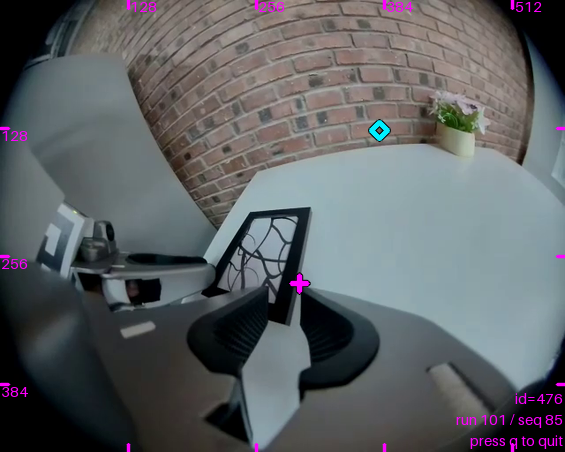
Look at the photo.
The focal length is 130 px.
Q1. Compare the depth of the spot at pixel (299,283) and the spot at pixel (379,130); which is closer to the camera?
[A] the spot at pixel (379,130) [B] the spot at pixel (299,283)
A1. [B]

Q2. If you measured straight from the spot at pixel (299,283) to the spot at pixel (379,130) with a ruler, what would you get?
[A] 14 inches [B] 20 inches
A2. [B]

